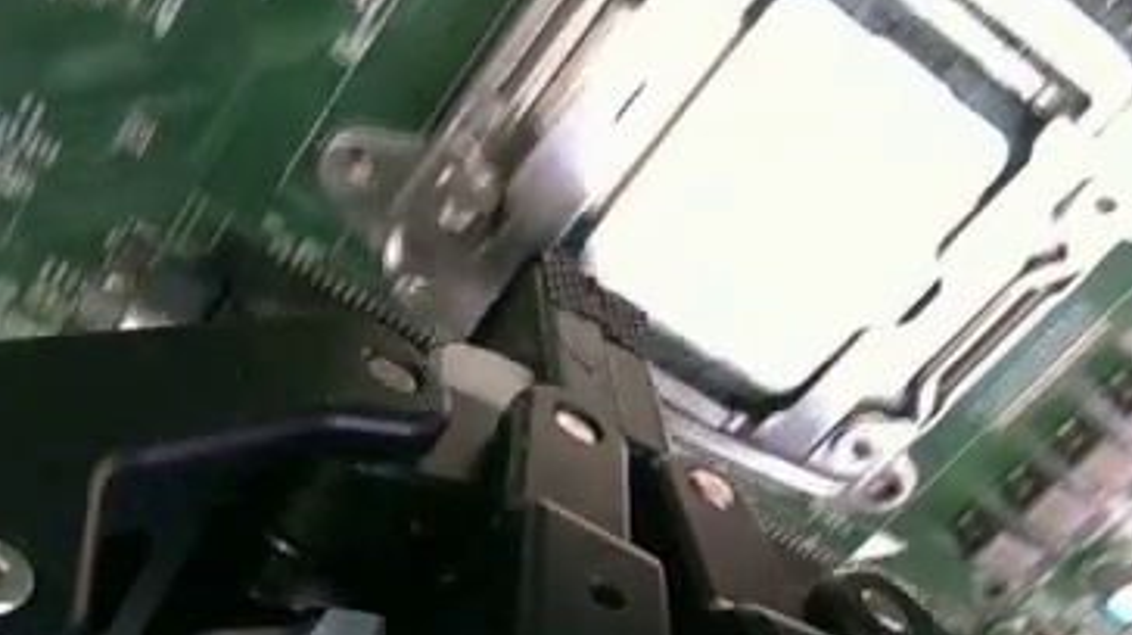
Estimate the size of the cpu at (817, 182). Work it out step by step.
Physical size ≈ 4.6 cm
Endpoints: (688, 345), (915, 60)
Size in pixels = √((915 - 688)² + (345 - 60)²) = 364 px
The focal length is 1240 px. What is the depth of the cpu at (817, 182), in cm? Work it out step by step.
Distance = focal length · physical size / size in pixels = 1240 · 4.6 / 364 = 15.7 cm
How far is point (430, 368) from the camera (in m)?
0.12
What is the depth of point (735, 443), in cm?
18.2
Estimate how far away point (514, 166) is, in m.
0.15
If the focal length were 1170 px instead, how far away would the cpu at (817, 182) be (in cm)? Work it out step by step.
Distance = focal length · physical size / size in pixels = 1170 · 4.6 / 364 = 14.8 cm
